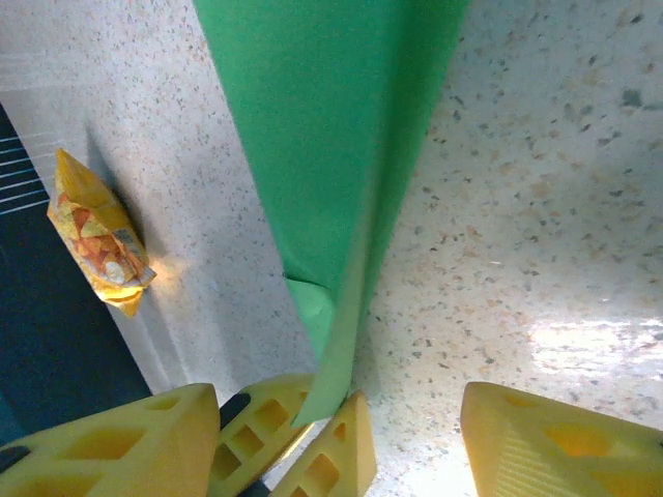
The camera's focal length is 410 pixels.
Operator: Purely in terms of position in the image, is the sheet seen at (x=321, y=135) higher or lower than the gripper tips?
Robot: higher
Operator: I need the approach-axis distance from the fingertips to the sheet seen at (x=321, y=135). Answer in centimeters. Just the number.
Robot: 8.0
